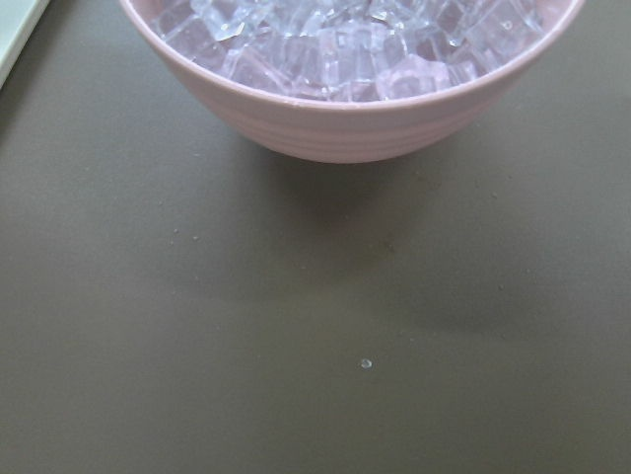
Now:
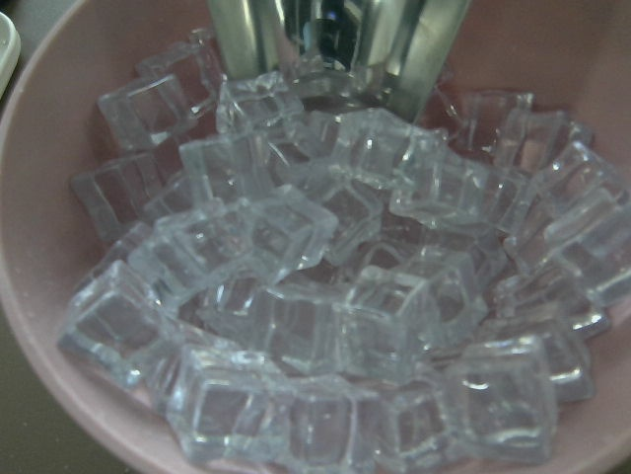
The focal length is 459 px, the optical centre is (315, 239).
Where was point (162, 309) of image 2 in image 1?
out of view
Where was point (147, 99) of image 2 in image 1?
out of view
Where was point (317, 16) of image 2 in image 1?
out of view
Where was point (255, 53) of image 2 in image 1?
out of view
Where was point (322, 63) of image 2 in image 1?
out of view
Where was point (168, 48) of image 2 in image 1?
out of view
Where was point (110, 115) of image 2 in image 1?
out of view
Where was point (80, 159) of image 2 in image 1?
out of view
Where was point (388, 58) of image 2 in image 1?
out of view
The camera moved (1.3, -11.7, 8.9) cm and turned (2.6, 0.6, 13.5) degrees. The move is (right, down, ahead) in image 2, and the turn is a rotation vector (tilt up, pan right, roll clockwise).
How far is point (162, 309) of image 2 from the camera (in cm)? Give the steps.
In image 1: out of view, so can't triangulate
Depth ~ 12.1 cm
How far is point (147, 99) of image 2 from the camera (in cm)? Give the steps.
In image 1: out of view, so can't triangulate
Depth ~ 17.0 cm
